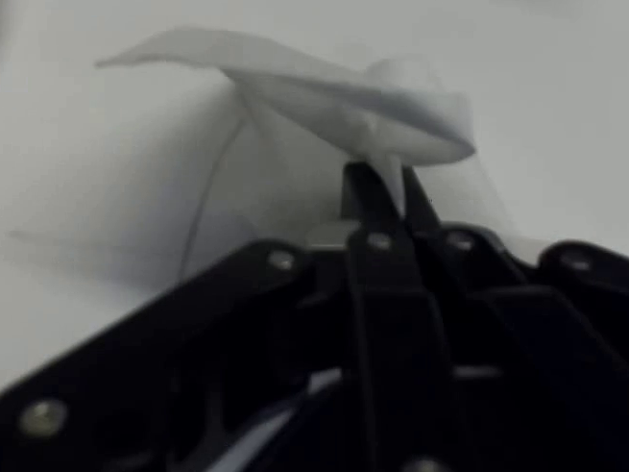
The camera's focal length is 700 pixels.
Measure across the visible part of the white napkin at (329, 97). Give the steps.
Real size ≈ 8.3 cm
Opposite edges: (182, 28), (462, 160)
Size in the image = √((462 − 182)² + (160 − 28)²) = 310 px
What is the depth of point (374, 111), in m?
0.167
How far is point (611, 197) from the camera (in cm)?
20.4
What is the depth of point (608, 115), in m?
0.217
